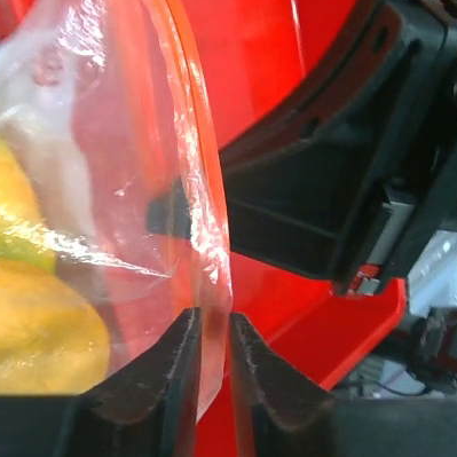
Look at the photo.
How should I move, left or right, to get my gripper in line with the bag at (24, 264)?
Left!
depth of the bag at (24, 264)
Close to 17.4 centimetres.
